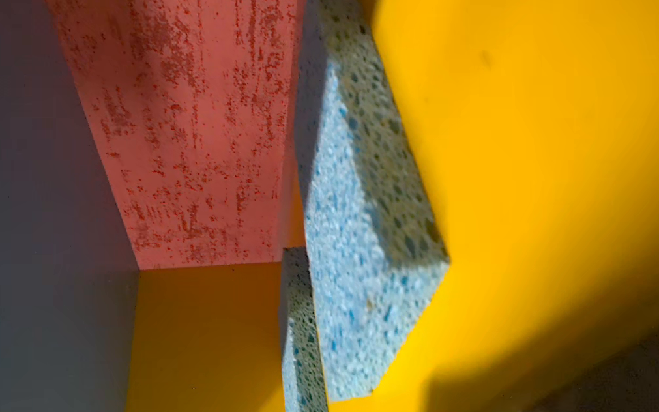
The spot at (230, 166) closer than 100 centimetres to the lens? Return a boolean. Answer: True
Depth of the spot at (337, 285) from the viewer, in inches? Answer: Approx. 4.8 inches
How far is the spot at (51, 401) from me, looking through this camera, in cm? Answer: Approx. 20.1 centimetres
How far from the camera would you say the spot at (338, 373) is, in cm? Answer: Approx. 12.4 centimetres
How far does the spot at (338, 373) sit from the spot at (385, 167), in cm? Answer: Approx. 5.9 centimetres
